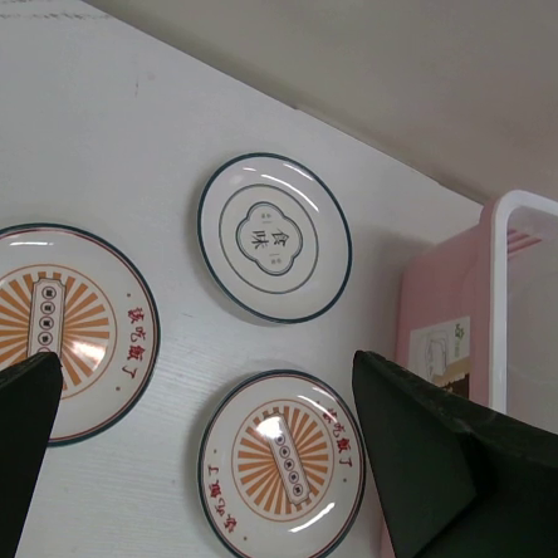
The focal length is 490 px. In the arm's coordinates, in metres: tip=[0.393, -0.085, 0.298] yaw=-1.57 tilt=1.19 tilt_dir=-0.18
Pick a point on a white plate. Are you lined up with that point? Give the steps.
White plate: pixel (275, 245)
Where the gripper would land if it went straight down: (70, 411)
Offset right in the image ≈ 0.192 m
Offset up in the image ≈ 0.171 m
Image right, in the arm's axes = (cos(yaw), sin(yaw)) = (cos(-1.57), sin(-1.57)) = (0.001, -1.000)
Image up, in the arm's axes = (-sin(yaw), cos(yaw)) = (1.000, 0.001)
Move = offset right × image right + offset up × image up = 0.192 × (0.001, -1.000) + 0.171 × (1.000, 0.001) = (0.171, -0.192) m
New position = tip + move = (0.393, -0.085) + (0.171, -0.192) = (0.564, -0.277) m
Distance to move = √(0.171² + (-0.192)²) = 0.257 m
Lined up (within 0.02 m)? 0.257 ≥ 0.02, so no
